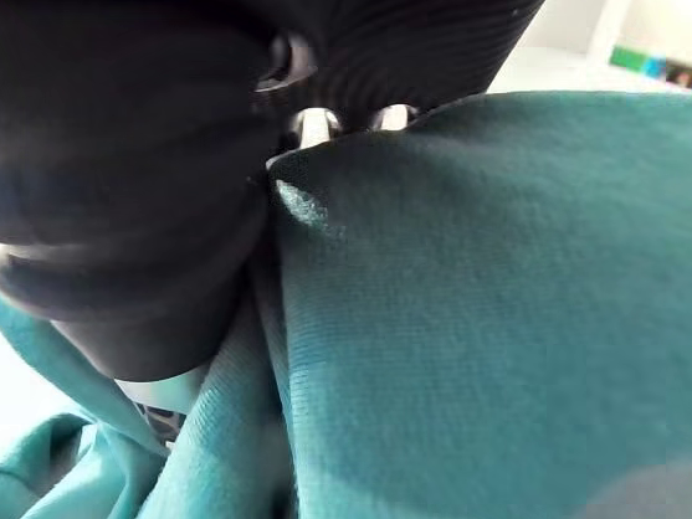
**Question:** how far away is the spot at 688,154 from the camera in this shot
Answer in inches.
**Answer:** 2.7

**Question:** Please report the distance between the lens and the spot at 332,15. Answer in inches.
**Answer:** 2.5

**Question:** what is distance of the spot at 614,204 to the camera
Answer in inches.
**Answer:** 2.6

